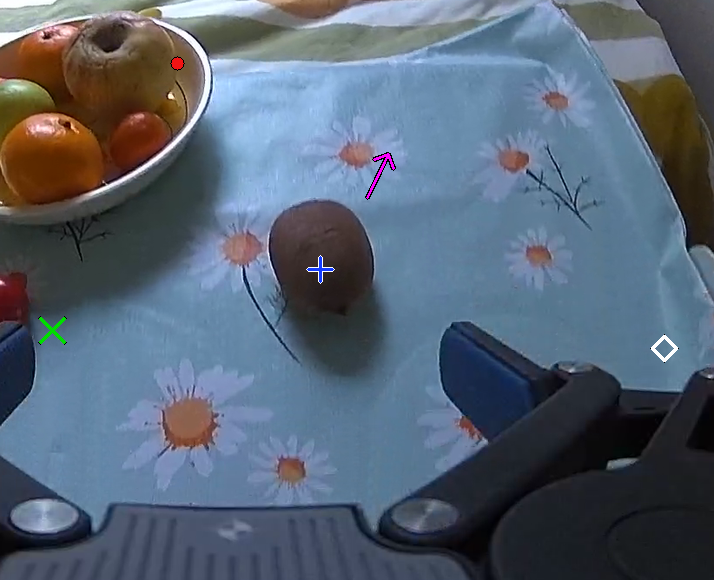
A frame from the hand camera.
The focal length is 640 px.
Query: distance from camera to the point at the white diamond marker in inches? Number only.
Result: 12.3
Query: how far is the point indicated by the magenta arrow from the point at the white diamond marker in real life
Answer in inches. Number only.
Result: 7.8
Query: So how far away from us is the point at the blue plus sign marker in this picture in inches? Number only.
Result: 11.8
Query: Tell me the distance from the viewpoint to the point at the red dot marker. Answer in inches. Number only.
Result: 16.1
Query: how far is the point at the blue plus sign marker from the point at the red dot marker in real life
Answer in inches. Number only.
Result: 8.2
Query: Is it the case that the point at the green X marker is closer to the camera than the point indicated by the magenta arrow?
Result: Yes
